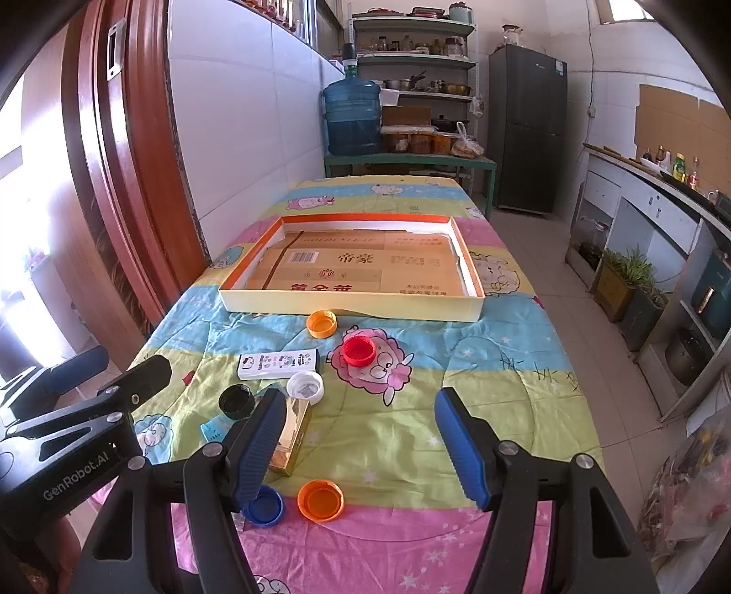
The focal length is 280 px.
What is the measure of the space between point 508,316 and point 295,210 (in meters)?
0.497

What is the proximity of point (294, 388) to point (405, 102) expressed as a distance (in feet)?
8.508

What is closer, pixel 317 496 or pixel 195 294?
pixel 317 496

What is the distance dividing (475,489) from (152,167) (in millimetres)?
460

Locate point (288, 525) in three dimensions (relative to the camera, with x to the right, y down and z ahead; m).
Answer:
(-0.050, 0.138, 0.147)

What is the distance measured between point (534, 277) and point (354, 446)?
1455mm

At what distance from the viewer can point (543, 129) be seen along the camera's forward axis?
4.804 feet

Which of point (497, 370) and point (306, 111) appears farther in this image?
point (306, 111)

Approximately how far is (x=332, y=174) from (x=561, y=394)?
1334 mm

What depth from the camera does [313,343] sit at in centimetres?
27.5

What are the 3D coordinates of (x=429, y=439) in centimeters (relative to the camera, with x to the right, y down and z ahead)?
(5.0, 9.0, 19.3)

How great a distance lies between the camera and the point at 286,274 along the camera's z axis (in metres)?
0.364

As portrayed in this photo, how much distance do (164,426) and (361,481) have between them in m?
0.186

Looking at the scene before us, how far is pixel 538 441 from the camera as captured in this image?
17.8 centimetres

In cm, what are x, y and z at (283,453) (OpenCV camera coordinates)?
(-5.5, 9.3, 17.4)

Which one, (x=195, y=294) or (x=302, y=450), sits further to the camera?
(x=195, y=294)

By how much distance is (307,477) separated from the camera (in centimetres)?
17.5

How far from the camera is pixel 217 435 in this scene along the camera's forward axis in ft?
0.625

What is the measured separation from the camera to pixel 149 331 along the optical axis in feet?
1.557

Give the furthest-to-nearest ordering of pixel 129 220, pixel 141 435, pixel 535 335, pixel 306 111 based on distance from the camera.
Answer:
1. pixel 306 111
2. pixel 129 220
3. pixel 535 335
4. pixel 141 435

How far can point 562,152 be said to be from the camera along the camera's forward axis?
1601mm

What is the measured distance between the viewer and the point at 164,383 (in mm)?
125

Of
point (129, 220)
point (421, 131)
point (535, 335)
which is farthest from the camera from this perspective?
point (421, 131)
